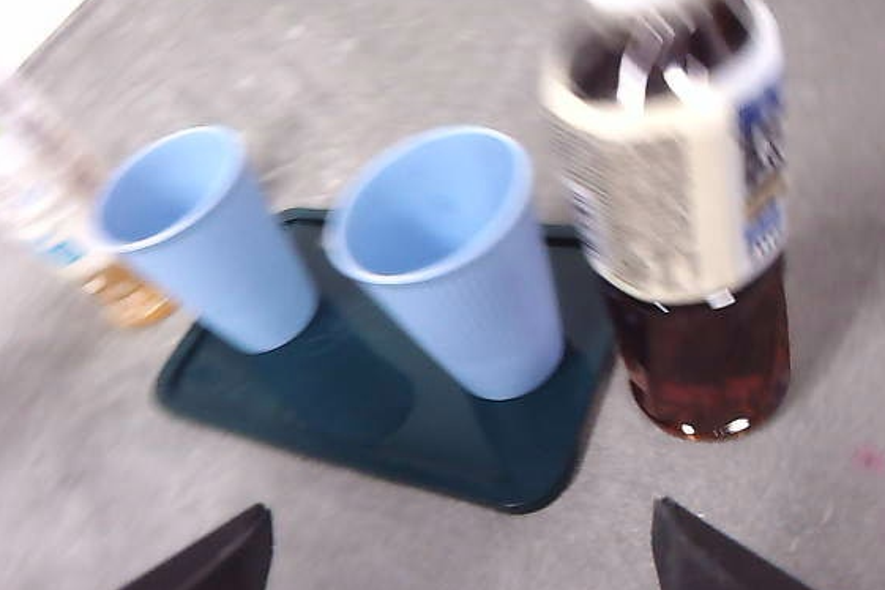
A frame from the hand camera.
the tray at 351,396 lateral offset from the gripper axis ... left by 2.3 inches
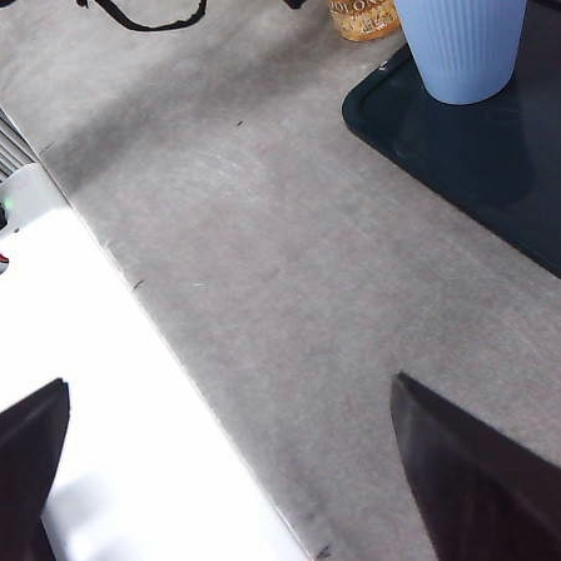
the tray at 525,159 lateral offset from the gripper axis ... right by 6.9 inches
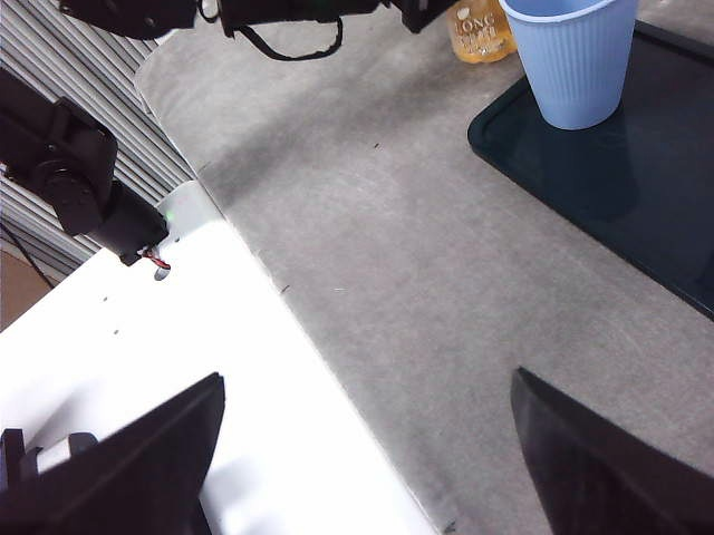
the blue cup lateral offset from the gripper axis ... right by 4.8 inches
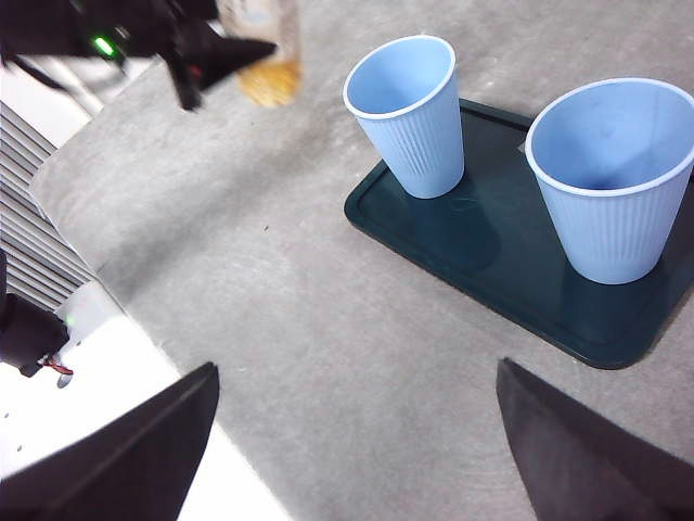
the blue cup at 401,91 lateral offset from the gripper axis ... right by 1.4 inches
